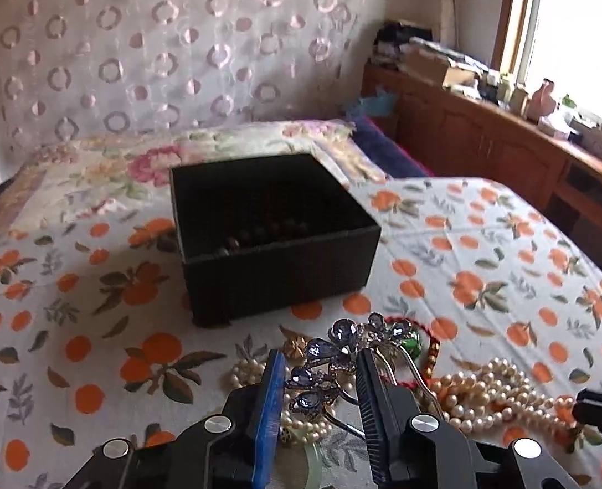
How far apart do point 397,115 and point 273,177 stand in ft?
5.968

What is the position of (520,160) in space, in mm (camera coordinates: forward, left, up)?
(1185, -907, 375)

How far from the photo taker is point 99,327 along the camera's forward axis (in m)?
0.203

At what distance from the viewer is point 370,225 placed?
0.744 ft

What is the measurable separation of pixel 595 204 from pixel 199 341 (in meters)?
1.337

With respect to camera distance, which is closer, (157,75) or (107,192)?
(107,192)

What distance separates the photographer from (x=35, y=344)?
0.597 feet

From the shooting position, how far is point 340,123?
146.1cm

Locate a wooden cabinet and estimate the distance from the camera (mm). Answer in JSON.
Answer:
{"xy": [516, 135], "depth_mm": 1175}

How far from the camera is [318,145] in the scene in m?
1.229

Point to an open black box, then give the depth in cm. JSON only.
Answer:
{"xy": [267, 230], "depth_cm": 28.6}

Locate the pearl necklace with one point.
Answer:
(494, 396)

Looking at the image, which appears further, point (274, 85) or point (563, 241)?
point (274, 85)

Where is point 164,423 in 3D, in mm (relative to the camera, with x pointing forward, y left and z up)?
(157, 77, -96)

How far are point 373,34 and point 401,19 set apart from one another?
0.813 ft

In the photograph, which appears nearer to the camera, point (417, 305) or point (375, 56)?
point (417, 305)

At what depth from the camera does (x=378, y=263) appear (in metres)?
0.278

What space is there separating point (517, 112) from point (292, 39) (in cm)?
134.4

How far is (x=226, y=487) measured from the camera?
59mm

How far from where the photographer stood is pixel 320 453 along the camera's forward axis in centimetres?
15.2
